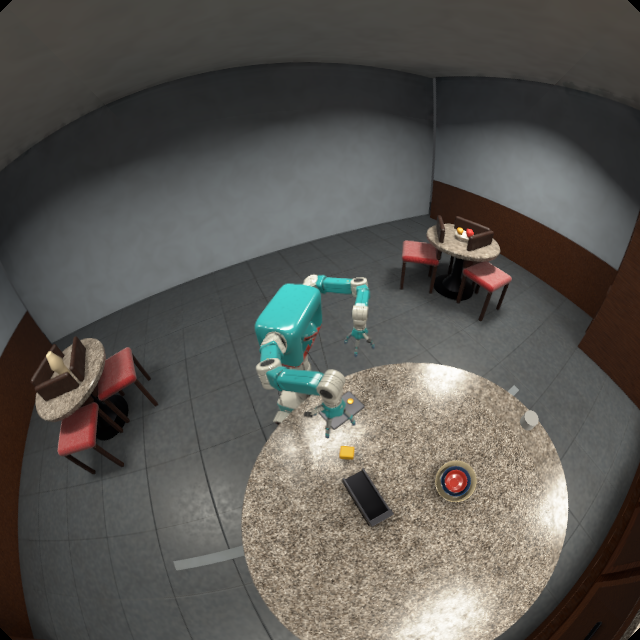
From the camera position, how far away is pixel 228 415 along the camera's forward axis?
225.0 cm

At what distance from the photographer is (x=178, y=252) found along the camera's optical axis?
3803 millimetres

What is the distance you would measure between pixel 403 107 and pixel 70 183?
227.24 inches

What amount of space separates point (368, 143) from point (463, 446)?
189.38 inches

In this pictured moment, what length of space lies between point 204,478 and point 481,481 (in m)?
1.98

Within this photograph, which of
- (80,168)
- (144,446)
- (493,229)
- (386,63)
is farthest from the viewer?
(493,229)

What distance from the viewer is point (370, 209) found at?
4929 millimetres

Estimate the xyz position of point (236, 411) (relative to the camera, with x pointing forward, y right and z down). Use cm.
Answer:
(228.0, -76.7, 84.1)

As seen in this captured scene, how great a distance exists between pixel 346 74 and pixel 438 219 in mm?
2969

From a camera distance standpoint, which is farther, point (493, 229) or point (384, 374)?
point (493, 229)

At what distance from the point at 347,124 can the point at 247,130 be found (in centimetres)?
170.2

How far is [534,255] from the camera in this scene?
340.1 centimetres

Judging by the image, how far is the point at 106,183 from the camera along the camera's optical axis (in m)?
2.61

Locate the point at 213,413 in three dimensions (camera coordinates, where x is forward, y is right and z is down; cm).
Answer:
(226.9, -99.8, 87.6)

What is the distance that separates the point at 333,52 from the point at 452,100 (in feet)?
8.52

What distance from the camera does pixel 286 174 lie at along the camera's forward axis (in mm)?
3851

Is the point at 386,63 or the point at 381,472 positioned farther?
the point at 386,63

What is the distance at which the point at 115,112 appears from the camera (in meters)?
2.07

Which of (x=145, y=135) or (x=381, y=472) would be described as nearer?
(x=381, y=472)

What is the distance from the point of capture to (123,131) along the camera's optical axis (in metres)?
2.31

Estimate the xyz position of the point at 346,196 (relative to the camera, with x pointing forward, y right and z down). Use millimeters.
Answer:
(4546, 487, -2270)

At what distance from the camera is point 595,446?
1.39m

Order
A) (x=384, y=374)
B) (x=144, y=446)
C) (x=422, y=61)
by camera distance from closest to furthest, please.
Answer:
1. (x=384, y=374)
2. (x=144, y=446)
3. (x=422, y=61)
